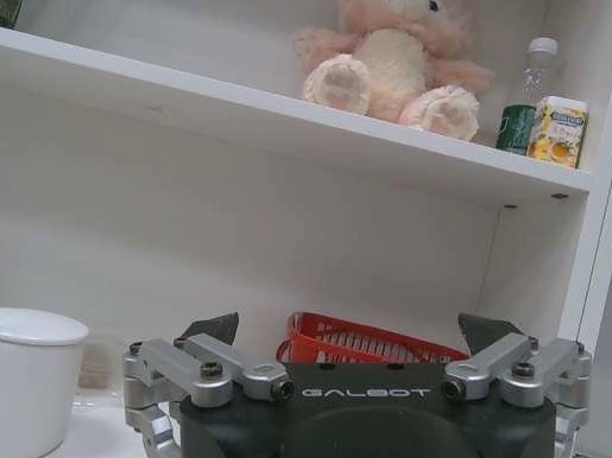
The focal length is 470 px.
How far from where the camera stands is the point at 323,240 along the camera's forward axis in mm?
682

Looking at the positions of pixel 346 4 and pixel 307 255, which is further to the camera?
pixel 307 255

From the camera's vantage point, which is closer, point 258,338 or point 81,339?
point 81,339

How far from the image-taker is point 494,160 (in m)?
0.435

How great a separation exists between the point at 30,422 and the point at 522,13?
2.554ft

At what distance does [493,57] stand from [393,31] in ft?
0.677

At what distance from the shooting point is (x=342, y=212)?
68.2 centimetres

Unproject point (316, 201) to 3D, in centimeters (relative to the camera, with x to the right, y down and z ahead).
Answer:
(1.6, -4.1, 68.4)

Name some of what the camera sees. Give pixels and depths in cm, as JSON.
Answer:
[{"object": "white mug", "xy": [6, 386], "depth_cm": 35.1}]

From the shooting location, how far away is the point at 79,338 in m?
0.386

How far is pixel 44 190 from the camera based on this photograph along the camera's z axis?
0.705 meters

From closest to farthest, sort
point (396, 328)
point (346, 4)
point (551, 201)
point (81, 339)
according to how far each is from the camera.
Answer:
point (81, 339)
point (551, 201)
point (346, 4)
point (396, 328)

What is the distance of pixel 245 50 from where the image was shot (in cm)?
69.4

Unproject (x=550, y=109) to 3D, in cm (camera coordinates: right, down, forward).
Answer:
(25.4, -12.4, 46.7)

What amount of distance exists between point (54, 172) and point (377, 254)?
49.5cm

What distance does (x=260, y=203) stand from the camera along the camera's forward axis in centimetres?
68.8

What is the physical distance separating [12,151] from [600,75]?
0.786m

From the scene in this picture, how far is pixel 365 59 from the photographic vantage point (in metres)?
0.548
